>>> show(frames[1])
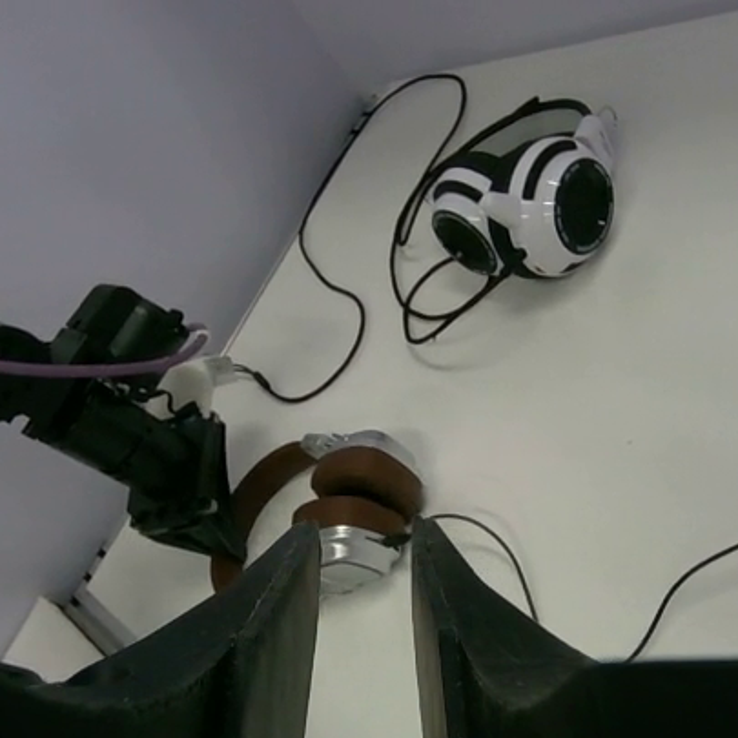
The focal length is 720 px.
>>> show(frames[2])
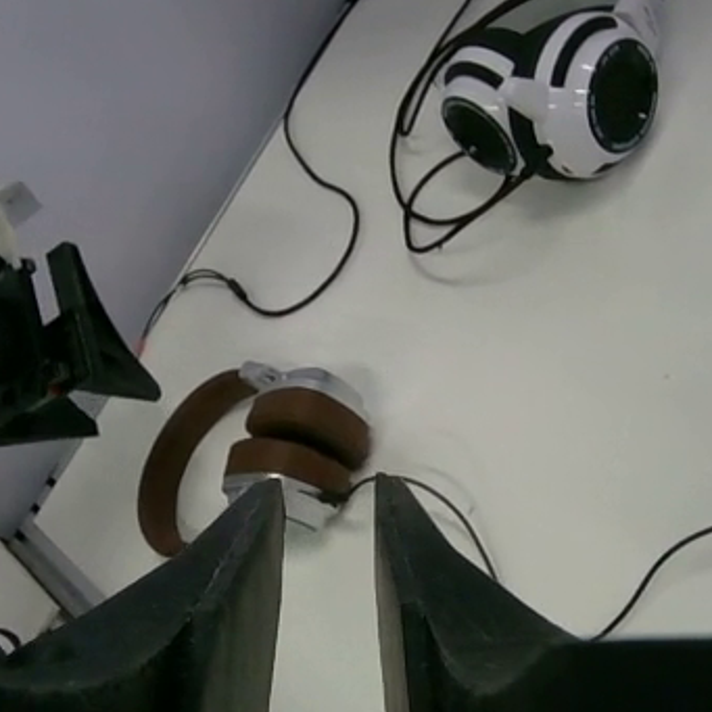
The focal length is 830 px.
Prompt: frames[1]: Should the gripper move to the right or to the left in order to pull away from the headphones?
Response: Left.

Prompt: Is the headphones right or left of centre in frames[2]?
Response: Right.

